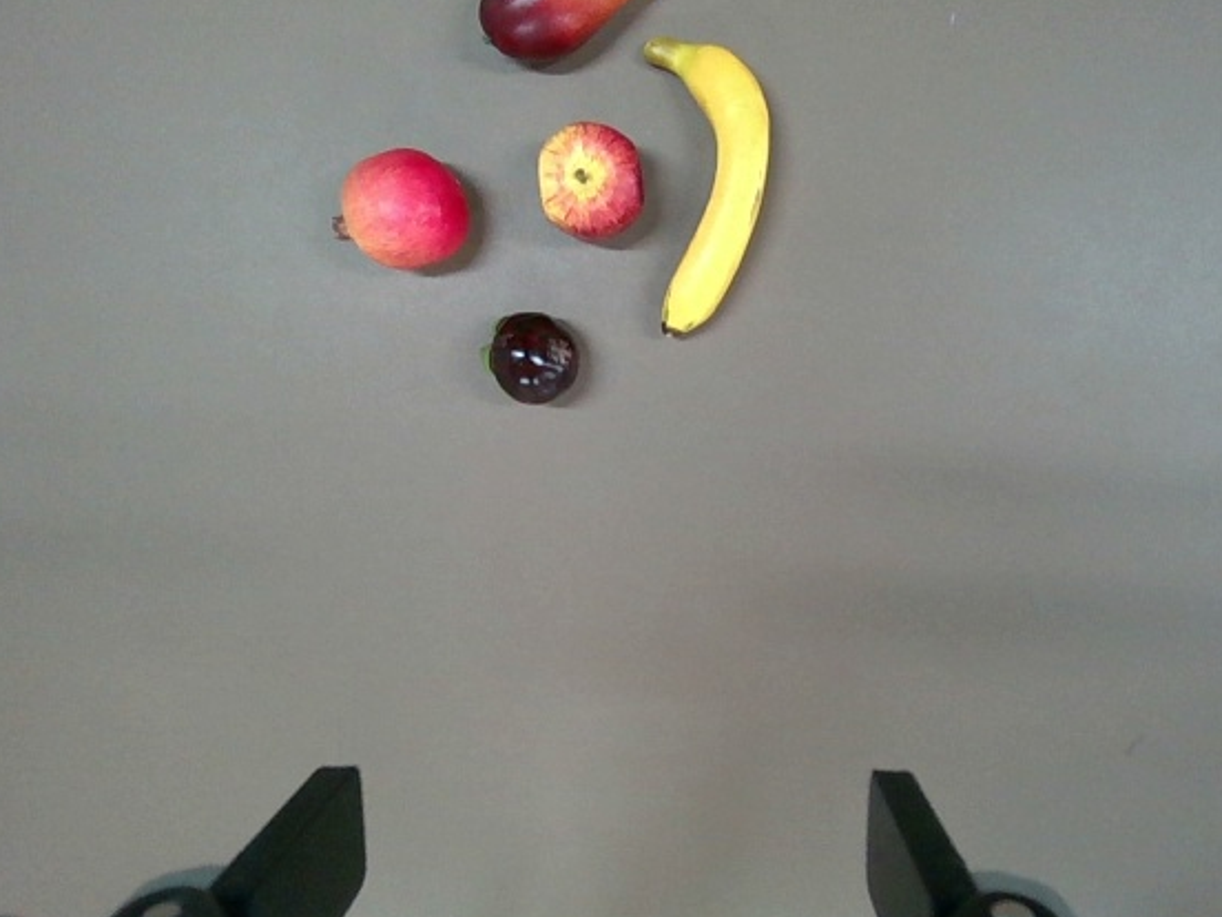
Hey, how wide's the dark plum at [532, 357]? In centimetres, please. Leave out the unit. 6.2
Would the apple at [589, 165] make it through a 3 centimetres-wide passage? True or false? False.
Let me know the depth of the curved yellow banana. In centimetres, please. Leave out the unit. 53.7
